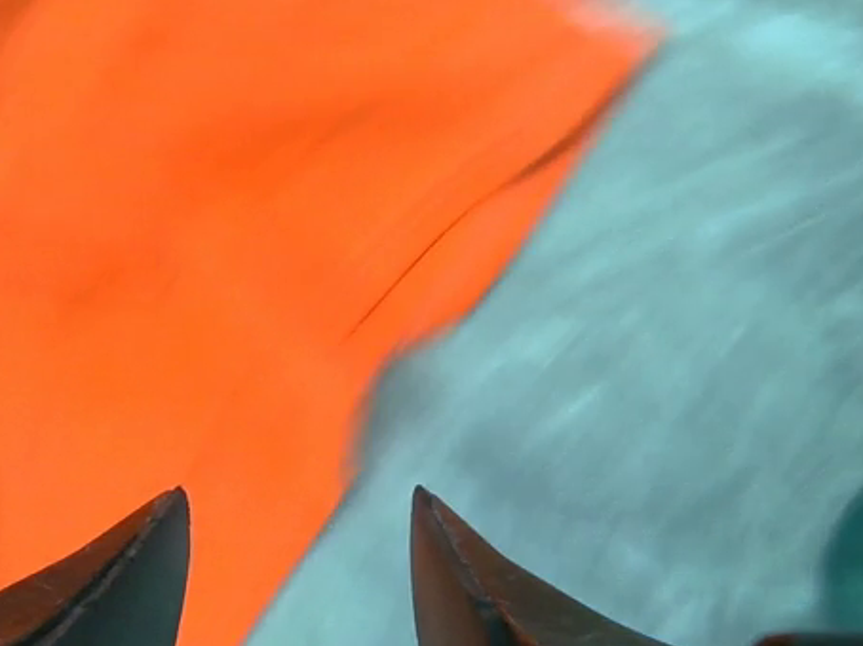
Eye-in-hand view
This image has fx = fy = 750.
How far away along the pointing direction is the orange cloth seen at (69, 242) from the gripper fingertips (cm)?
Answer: Still 12.7 cm.
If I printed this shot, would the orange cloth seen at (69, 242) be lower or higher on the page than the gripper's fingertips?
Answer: The orange cloth seen at (69, 242) is higher in the shot.
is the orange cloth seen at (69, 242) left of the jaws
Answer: yes
